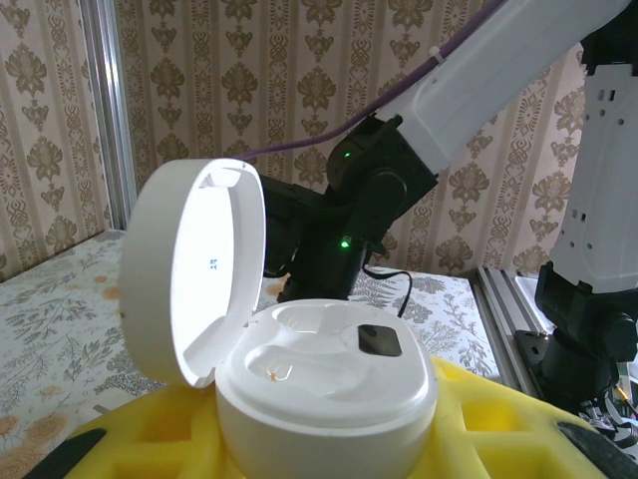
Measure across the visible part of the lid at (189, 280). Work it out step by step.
Actual size: about 3.8 cm
Endpoints: (175, 382), (207, 160)
Size in pixels = sqrt((207 - 175)^2 + (382 - 160)^2) = 224 px
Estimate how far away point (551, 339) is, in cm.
42.9
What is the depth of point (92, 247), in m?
0.703
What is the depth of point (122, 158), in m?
0.768
